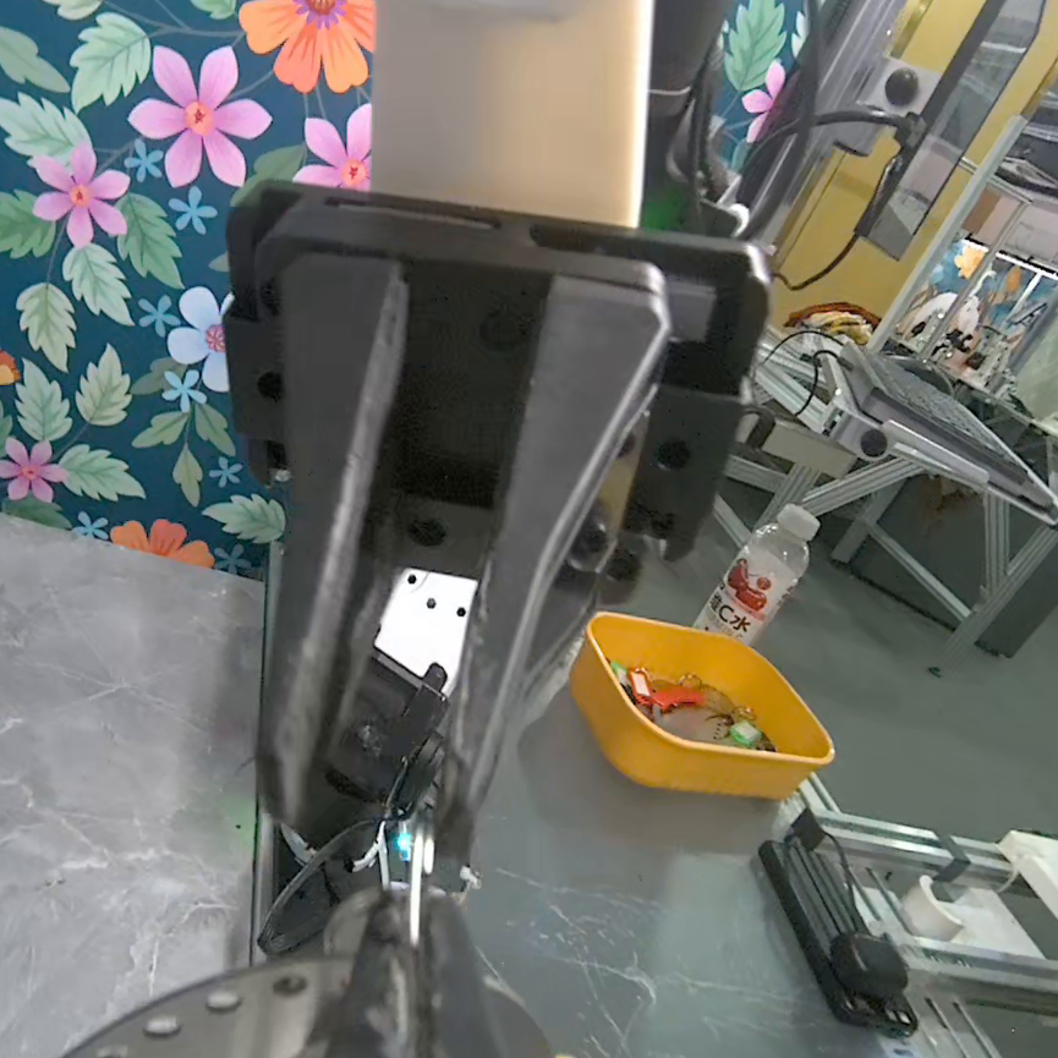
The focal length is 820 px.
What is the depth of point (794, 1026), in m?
0.575
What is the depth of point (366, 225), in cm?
15.2
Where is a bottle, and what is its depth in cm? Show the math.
Location: (776, 554)
Edges: (725, 633), (804, 511)
Span in pixels = √((804 - 725)² + (633 - 511)²) = 145 px
Real span ≈ 15.2 cm
Distance from the camera = focal length · real span / span in pixels = 820 · 15.2 / 145 = 86.0 cm
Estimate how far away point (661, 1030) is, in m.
0.530
